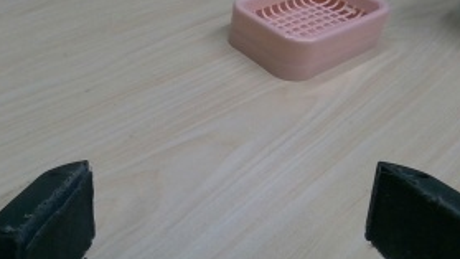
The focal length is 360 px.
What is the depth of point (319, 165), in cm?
22.4
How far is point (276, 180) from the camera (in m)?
0.214
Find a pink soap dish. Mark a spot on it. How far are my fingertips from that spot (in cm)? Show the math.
Where the fingertips would meet: at (230, 182), depth ≈ 11.4 cm
Pink soap dish: at (307, 23), depth ≈ 30.7 cm
Forward = object depth − fingertip depth = 30.7 − 11.4 = 19.3 cm
Right of the fingertips ≈ 8.3 cm
Down from the fingertips ≈ -12.3 cm
Straight-line distance = √(forward² + right² + down²) = √(19.3² + 8.3² + (-12.3)²) = 24.3 cm
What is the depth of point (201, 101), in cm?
25.9
